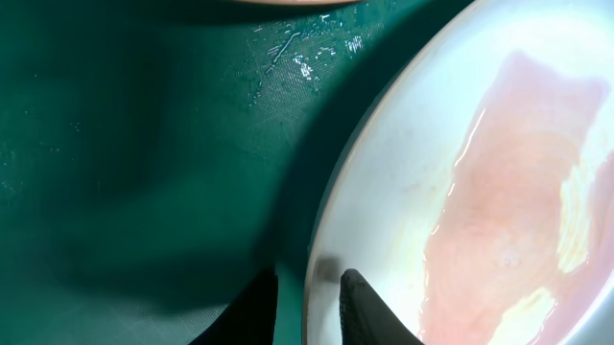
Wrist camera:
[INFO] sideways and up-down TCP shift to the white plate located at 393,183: right 27 mm / up 28 mm
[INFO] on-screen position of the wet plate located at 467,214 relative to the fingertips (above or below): above
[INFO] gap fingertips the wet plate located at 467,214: 61 mm
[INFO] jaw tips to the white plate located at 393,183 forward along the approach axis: 13 mm
